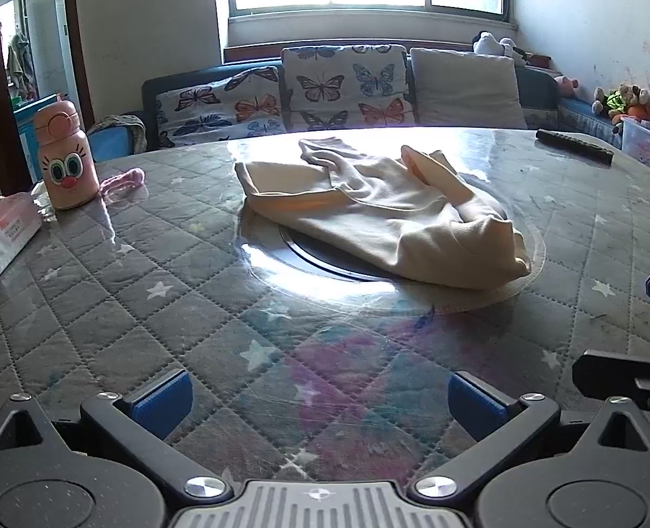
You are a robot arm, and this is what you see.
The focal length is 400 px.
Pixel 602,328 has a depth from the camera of 25.3cm.
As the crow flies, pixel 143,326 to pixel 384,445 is 19.6cm.
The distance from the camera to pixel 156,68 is 182.4cm.
